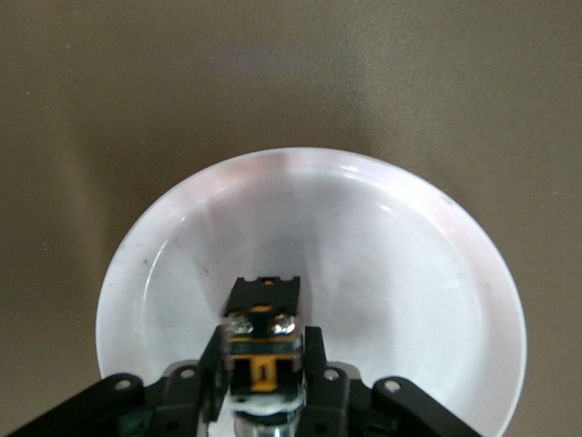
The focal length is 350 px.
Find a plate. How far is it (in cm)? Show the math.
Pixel: (409, 290)
Opposite edges: (118, 248), (522, 310)
Apparent size = sqrt((522 - 118)^2 + (310 - 248)^2) = 409 px
Physical size: about 16.7 cm
Distance from the camera = focal length * physical size / apparent size = 350 * 16.7 / 409 = 14.3 cm
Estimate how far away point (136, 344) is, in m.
0.169
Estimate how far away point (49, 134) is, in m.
0.156
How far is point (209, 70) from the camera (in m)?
0.145
